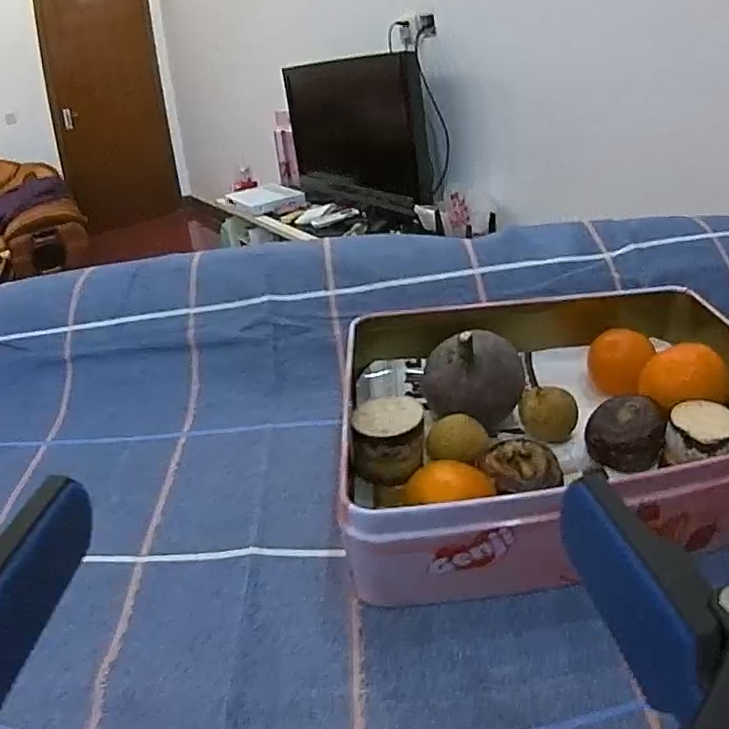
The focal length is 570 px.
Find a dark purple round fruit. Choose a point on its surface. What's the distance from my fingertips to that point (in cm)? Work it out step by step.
Where the fingertips would meet: pixel (321, 466), depth ~ 13.1 cm
Dark purple round fruit: pixel (472, 369), depth ~ 25.3 cm
Ahead = object depth - fingertip depth = 25.3 - 13.1 = 12.2 cm
Right of the fingertips ~ 6.9 cm
Down from the fingertips ~ -1.2 cm
Total distance = sqrt(ahead**2 + right**2 + down**2) = sqrt(12.2**2 + 6.9**2 + (-1.2)**2) = 14.1 cm
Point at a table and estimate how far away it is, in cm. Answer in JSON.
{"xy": [199, 660], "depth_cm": 17.1}
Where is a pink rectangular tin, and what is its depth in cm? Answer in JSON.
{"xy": [536, 552], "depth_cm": 17.3}
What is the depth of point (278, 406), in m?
0.32
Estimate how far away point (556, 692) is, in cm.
14.0
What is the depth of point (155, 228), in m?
4.11
